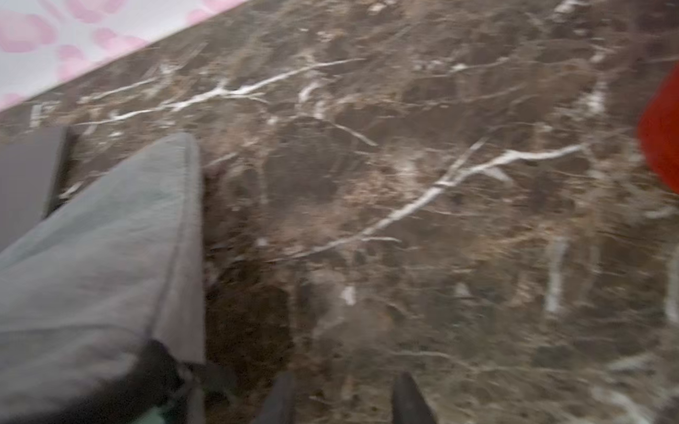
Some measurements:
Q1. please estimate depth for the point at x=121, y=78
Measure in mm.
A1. roughly 400 millimeters

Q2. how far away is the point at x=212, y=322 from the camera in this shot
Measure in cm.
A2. roughly 24.7 centimeters

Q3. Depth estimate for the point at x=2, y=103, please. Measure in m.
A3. roughly 0.480 meters

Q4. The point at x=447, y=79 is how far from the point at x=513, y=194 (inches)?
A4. roughly 4.1 inches

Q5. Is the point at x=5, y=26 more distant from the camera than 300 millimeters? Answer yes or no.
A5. yes

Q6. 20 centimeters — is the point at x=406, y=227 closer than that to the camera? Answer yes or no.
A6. no

